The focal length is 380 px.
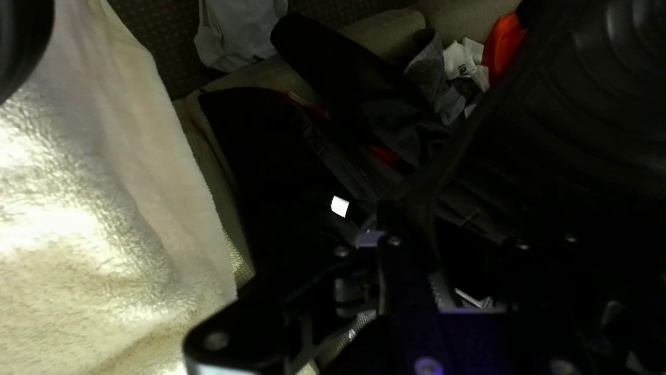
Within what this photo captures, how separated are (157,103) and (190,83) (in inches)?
27.58

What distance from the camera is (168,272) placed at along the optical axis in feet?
0.641

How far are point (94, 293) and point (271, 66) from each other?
2.257ft

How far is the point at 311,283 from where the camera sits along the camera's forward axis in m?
0.105

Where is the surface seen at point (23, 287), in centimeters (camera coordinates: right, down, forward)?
(-13.8, 4.4, 16.9)

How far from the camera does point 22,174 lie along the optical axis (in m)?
0.152

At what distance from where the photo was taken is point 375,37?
0.853 meters

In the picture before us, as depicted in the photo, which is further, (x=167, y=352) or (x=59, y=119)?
(x=167, y=352)

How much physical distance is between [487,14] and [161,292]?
3.168ft

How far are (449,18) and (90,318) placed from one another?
0.924 metres

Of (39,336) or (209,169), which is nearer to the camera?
(39,336)

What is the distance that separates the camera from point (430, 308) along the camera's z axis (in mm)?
89

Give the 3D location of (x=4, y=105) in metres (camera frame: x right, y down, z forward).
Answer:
(-0.123, -0.031, 0.142)

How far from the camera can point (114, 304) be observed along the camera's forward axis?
183mm

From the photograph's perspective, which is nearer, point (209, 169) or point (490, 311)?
point (490, 311)

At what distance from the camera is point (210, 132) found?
72.2 centimetres

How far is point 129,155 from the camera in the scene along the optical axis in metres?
0.203

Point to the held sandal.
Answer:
(583, 120)
